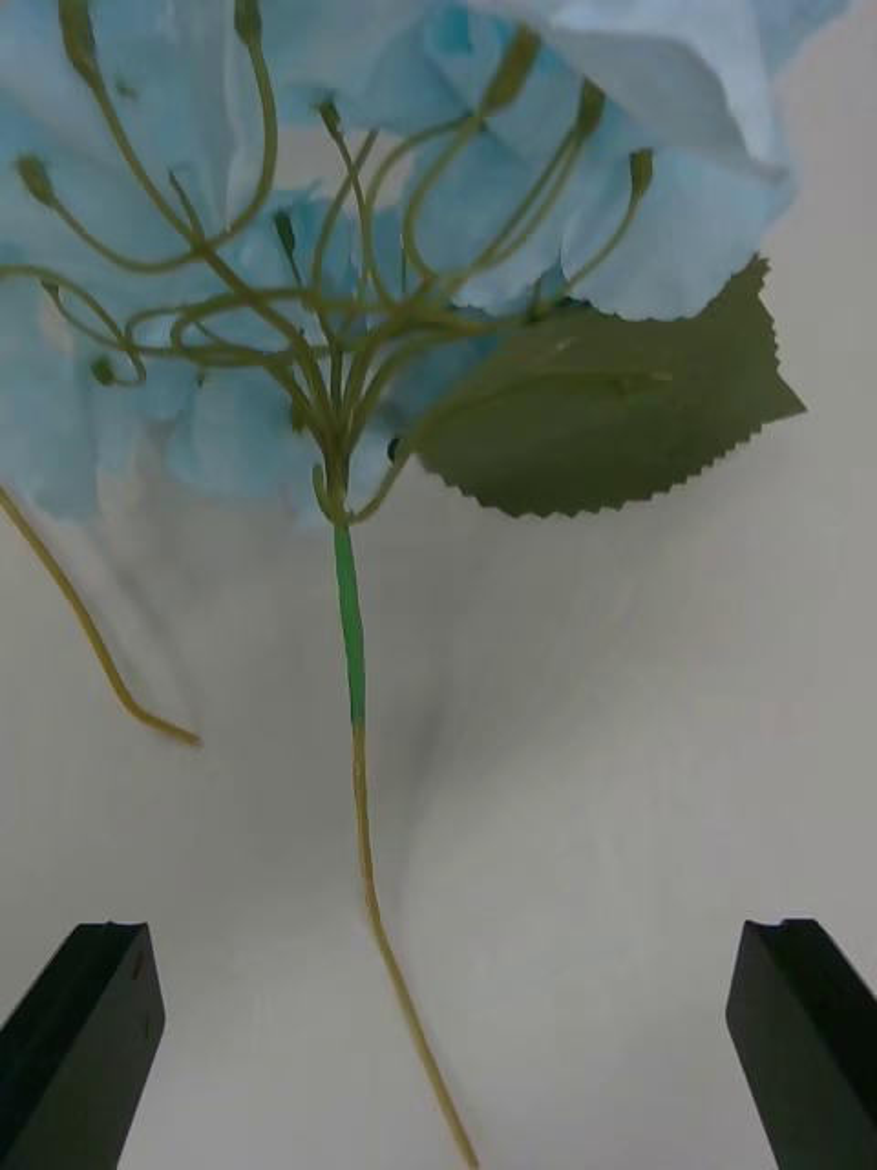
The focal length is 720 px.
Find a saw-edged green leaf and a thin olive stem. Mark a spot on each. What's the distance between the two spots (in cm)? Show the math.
Saw-edged green leaf: pixel (603, 412), depth ≈ 18.9 cm
Thin olive stem: pixel (355, 732), depth ≈ 19.3 cm
Offset across the image ≈ 10.7 cm
Depth offset = 19.3 - 18.9 = 0.4 cm
Straight-line distance = √(offset across the image² + depth offset²) = √(10.7² + 0.4²) = 10.7 cm
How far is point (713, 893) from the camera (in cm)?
18.7
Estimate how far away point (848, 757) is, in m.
0.186
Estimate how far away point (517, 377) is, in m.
0.184
